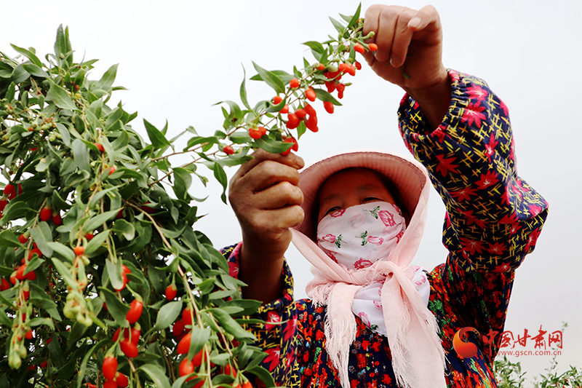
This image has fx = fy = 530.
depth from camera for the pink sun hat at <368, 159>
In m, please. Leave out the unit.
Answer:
0.991
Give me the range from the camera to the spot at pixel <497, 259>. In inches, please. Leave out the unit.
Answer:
29.2
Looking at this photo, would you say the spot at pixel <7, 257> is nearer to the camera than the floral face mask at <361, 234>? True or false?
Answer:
true
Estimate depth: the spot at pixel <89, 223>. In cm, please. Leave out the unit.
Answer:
40.4
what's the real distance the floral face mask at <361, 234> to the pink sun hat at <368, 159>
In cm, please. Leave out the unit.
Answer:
16.2
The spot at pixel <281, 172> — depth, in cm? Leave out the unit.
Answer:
54.2
